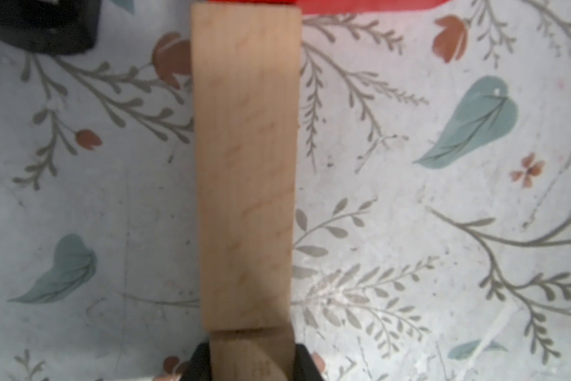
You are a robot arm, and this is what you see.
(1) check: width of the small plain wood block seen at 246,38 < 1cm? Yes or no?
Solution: no
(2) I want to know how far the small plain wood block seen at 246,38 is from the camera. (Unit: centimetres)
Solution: That's 6.3cm.
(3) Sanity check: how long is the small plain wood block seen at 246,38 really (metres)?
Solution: Approximately 0.074m.
